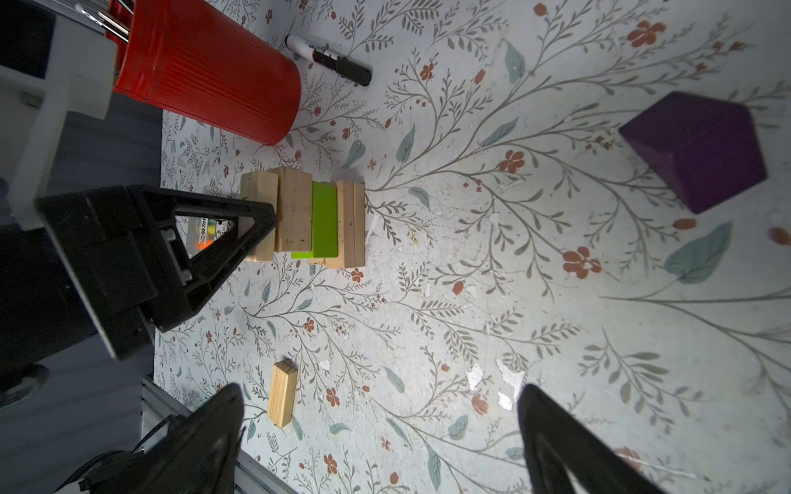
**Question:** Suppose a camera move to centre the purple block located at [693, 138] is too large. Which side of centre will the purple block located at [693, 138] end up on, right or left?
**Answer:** left

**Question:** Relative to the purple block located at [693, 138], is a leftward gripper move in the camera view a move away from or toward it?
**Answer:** away from

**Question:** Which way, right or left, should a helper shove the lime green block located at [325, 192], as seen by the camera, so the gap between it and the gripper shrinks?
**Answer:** right

